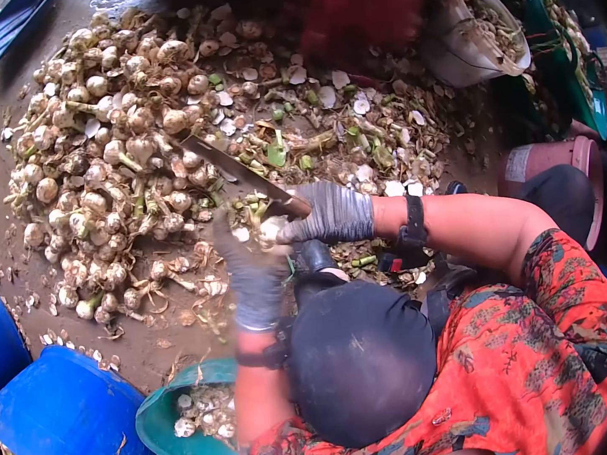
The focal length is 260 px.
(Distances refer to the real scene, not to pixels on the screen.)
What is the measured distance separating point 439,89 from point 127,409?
123.8cm

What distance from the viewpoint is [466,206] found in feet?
0.87

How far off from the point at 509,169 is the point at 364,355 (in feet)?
2.64

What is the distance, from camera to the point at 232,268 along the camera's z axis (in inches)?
12.36

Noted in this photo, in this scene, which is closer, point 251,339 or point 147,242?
point 251,339

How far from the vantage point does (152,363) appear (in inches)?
21.82

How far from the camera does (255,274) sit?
29.7 centimetres

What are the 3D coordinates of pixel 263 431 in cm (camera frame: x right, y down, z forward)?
(-4.3, 27.7, 26.8)

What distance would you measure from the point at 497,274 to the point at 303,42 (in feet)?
1.86

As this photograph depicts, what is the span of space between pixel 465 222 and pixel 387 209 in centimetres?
10.3

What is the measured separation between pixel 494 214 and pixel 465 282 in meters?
0.13

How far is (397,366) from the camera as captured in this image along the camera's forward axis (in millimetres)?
159

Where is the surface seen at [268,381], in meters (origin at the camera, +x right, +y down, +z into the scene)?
(-0.041, 0.202, 0.295)

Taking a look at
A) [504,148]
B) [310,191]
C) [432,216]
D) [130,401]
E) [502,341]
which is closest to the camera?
[502,341]

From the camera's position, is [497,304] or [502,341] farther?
[497,304]

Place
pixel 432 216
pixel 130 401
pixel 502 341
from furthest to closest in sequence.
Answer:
pixel 130 401 > pixel 432 216 > pixel 502 341

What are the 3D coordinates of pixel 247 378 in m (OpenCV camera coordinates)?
(-0.069, 0.202, 0.298)

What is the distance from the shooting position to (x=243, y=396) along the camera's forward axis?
0.963 ft

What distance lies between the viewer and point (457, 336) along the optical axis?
191 millimetres

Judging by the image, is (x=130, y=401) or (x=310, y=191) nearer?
(x=310, y=191)

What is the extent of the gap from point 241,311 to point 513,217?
379mm

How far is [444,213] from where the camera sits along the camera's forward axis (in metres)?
0.28

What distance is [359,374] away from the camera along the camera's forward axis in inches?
6.19
